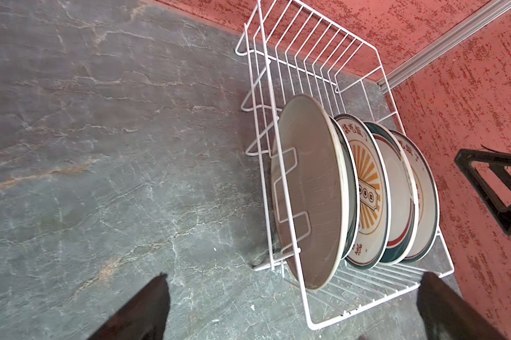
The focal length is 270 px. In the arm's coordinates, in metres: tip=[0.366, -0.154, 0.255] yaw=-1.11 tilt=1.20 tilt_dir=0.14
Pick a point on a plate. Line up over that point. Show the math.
Plate: pixel (367, 250)
Spot straight below the gripper: (132, 320)
Offset right in the picture ≈ 0.215 m
Offset up in the picture ≈ 0.067 m
Picture right, in the arm's axes = (cos(yaw), sin(yaw)) = (cos(-1.11), sin(-1.11)) = (0.445, -0.896)
Picture up, in the arm's axes = (-sin(yaw), cos(yaw)) = (0.896, 0.445)
Move = offset right * picture right + offset up * picture up = 0.215 * (0.445, -0.896) + 0.067 * (0.896, 0.445) = (0.156, -0.163) m
Target = tip + move = (0.366, -0.154) + (0.156, -0.163) = (0.522, -0.317) m
Distance to move = sqrt(0.156^2 + (-0.163)^2) = 0.226 m
Lined up to begin with (within 0.02 m)? 0.226 >= 0.02, so no
